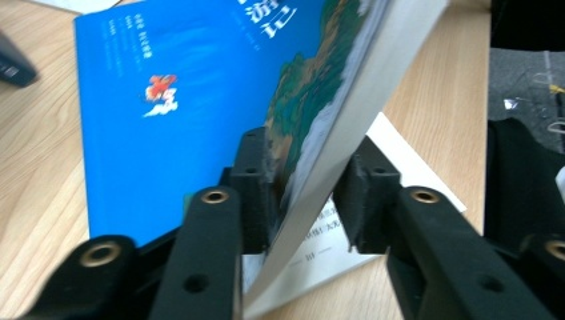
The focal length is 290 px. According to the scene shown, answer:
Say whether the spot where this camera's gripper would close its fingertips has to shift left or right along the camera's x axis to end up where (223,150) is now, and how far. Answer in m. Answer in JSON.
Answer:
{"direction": "left", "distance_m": 0.042}

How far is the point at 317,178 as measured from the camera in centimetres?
8.4

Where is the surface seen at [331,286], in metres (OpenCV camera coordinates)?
(0.024, 0.063, 0.144)

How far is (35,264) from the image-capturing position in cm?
14.7

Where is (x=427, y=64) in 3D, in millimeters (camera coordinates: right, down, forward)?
(121, -80, 240)

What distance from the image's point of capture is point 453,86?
0.743ft

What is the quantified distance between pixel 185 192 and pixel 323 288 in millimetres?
84

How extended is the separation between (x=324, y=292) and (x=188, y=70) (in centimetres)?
15.4

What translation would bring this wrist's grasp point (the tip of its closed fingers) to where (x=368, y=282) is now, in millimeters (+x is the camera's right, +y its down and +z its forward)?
(33, 59, 33)

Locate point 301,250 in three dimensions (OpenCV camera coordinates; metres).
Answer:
(0.010, 0.047, 0.152)

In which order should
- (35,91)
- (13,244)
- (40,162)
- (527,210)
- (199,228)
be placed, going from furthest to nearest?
(527,210), (35,91), (40,162), (13,244), (199,228)

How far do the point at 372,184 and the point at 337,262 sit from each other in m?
0.09

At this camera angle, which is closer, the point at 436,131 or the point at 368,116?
the point at 368,116

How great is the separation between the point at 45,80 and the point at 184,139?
15.2 cm

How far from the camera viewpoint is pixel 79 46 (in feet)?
0.67

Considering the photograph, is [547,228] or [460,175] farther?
[547,228]

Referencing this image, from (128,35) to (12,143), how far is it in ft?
0.34

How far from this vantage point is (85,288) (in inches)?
1.97

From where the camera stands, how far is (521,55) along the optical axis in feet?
4.25

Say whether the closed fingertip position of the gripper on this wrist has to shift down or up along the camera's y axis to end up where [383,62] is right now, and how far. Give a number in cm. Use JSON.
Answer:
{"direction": "up", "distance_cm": 2.4}

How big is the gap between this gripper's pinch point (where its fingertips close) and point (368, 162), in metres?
0.03

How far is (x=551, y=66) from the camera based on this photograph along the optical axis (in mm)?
1254

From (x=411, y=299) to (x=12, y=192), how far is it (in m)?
0.21

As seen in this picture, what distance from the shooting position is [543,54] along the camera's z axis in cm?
129.6

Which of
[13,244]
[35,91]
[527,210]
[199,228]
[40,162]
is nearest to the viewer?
[199,228]

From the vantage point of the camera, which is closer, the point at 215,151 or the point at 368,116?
the point at 368,116

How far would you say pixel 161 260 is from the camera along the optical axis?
0.229ft
